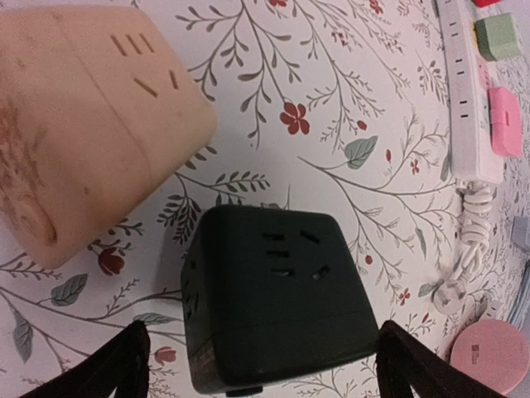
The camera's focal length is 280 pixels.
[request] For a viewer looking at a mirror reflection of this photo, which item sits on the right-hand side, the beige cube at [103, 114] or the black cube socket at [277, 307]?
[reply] The beige cube
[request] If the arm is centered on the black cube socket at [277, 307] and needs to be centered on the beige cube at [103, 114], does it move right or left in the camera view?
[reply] Left
